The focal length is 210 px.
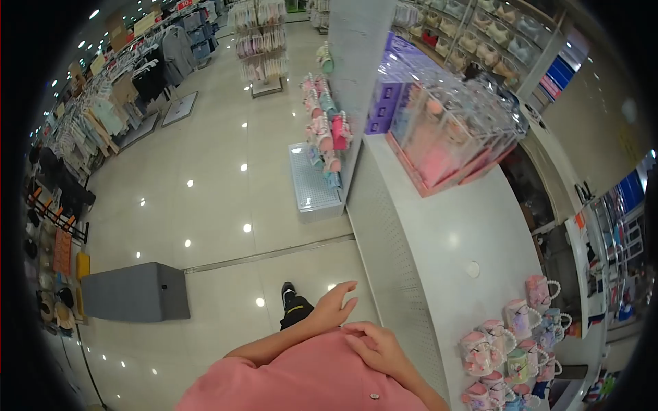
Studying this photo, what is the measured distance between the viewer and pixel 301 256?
1.559 metres

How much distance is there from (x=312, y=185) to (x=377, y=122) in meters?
0.758

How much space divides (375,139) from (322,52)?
23.57 inches

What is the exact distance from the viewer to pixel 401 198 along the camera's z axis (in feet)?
2.325

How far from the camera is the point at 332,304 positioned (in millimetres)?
430

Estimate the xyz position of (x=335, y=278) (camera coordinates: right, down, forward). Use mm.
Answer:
(-45, 438, 1517)

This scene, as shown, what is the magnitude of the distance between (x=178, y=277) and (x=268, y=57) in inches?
93.56

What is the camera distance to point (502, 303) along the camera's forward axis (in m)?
0.601

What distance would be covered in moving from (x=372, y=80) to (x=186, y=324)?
2.128 meters

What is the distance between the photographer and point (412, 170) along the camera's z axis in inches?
27.84

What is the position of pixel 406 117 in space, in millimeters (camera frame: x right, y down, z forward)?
(222, -347, 628)

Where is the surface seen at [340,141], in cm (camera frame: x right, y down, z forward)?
(-0.2, -33.9, 86.6)

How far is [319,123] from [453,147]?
58.3 centimetres

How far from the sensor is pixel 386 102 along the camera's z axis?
0.635m

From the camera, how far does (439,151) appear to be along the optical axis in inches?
21.93

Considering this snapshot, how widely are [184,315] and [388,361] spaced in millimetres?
1781

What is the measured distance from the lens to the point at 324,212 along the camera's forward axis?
5.272 feet

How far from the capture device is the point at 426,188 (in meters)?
0.671
